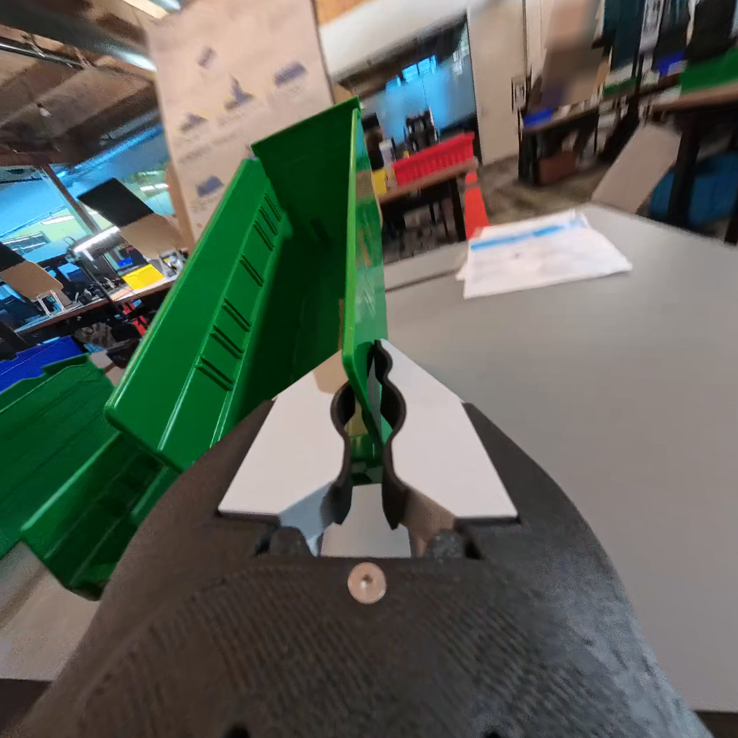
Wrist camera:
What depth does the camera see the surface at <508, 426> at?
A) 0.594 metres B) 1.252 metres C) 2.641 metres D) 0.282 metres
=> D) 0.282 metres
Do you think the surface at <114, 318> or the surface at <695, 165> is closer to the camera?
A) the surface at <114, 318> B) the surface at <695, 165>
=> B) the surface at <695, 165>
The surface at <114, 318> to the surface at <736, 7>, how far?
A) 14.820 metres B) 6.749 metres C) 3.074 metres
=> C) 3.074 metres
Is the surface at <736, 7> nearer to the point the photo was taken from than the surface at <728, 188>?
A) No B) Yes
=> B) Yes
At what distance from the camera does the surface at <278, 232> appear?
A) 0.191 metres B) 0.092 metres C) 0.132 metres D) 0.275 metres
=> D) 0.275 metres
